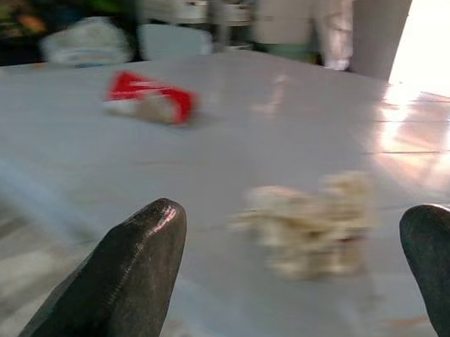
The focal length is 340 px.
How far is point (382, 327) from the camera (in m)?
0.183
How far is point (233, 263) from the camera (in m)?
0.217
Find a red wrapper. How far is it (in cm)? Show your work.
Position in the image: (139, 96)
Edge pixels: (109, 88), (190, 115)
Size in pixels = √((190 − 109)² + (115 − 88)²) = 85 px
Real size ≈ 10.8 cm
Distance from the camera = focal length × real size ÷ size in pixels = 340 × 10.8 ÷ 85 = 43.2 cm
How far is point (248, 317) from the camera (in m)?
0.184
